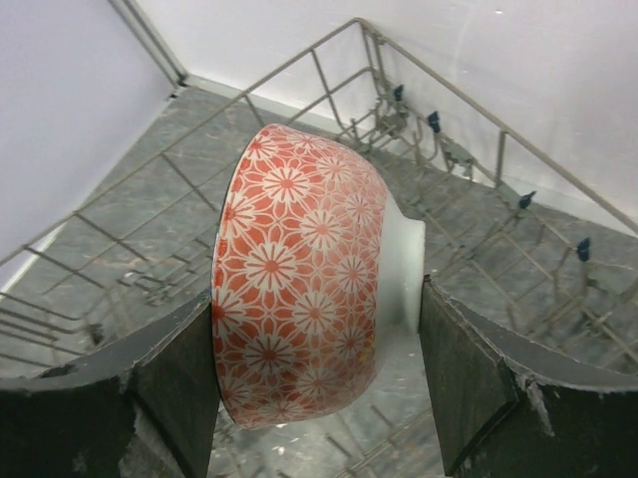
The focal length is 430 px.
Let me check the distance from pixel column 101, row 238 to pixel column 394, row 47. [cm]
50.8 cm
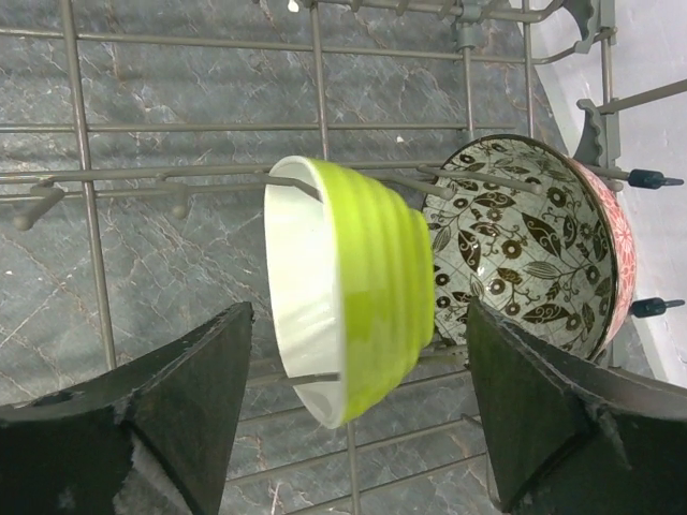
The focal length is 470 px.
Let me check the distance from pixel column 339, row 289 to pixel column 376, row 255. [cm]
1.8 cm
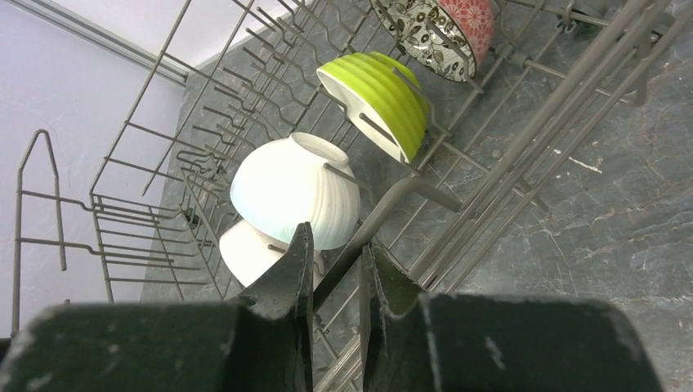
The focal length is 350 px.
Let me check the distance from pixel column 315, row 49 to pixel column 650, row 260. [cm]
45.0 cm
